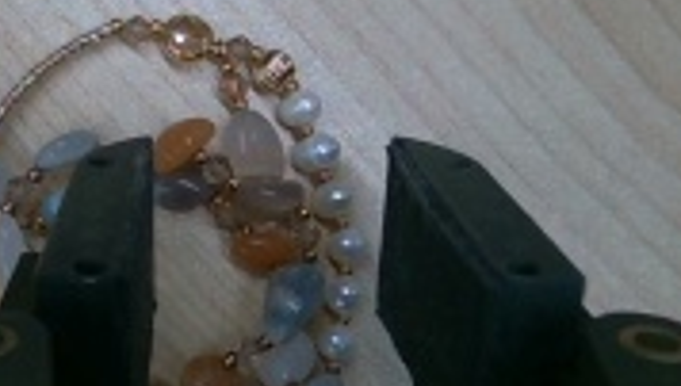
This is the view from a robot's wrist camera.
Prompt: How far off is the surface at (438,246) from the surface at (82,32)? Roughly is fine. Reply in plain English.
Response: As the crow flies, the surface at (82,32) to the surface at (438,246) is 6 centimeters.

Prompt: How far is the surface at (656,101) to the surface at (330,296)? Roughly is fine. Reply in plain English.
Response: The straight-line distance between the surface at (656,101) and the surface at (330,296) is 6 centimeters.

Prompt: Distance of the surface at (250,231) from the lens? Roughly is fine. Reply in plain English.
Response: The estimated depth of the surface at (250,231) from the camera is 12 centimeters.

Prompt: how far away is the surface at (361,364) from the camera in this shot
Roughly is fine. Reply in plain English.
Response: The estimated depth of the surface at (361,364) from the camera is 12 centimeters.

